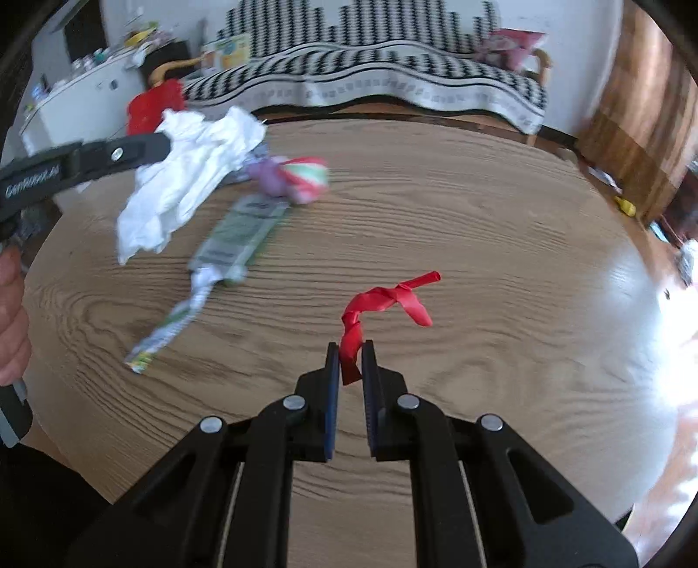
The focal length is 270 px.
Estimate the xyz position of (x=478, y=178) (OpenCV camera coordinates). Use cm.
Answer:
(15.0, -12.6, 26.9)

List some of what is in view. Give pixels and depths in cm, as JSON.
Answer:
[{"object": "green box", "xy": [240, 238], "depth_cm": 20.9}, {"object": "red ribbon", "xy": [384, 302], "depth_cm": 12.9}, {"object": "twisted wrapper", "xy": [168, 328], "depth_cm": 16.9}, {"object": "pink-striped toy", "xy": [301, 177], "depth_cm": 21.3}]

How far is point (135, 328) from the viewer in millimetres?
181

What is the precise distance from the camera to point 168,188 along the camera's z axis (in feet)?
0.394

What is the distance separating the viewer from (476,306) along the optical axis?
0.593 ft

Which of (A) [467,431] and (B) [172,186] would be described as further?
(B) [172,186]

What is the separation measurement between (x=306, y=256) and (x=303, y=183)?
0.065 meters

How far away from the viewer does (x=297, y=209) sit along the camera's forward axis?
0.247 metres

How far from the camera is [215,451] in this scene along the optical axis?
5.3cm

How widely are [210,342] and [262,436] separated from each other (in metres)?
0.139

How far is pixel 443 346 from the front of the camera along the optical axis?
16.6 cm

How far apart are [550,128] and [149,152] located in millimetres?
2225

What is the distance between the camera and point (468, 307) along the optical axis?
0.593 ft

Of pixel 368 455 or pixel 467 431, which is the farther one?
pixel 368 455

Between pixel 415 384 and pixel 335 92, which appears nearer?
pixel 415 384

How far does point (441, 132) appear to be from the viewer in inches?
13.28

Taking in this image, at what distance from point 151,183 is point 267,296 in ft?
0.382

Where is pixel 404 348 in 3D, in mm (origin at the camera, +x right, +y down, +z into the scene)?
(35, 39, 167)
